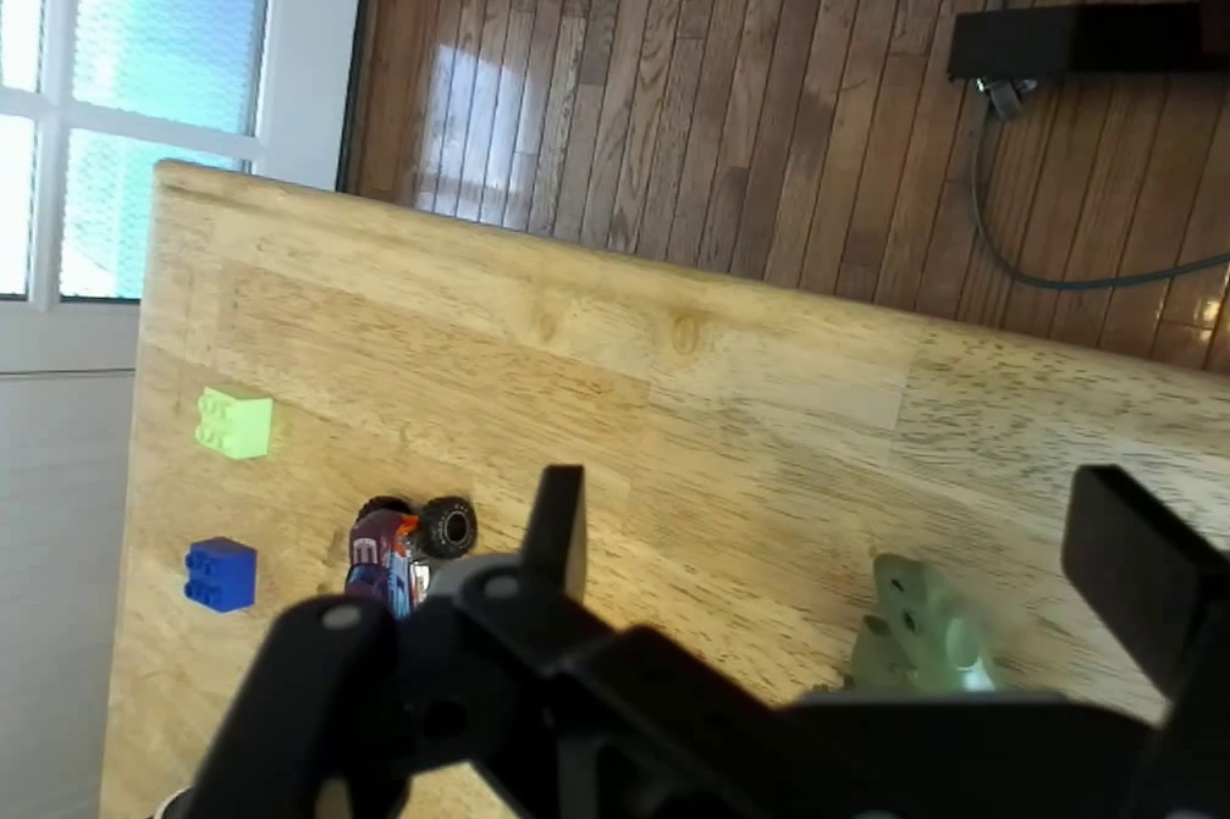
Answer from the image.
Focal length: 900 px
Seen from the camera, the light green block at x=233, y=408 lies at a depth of 46.5cm.
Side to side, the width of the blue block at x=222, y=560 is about 3.5cm.
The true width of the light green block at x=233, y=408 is 3.6cm.
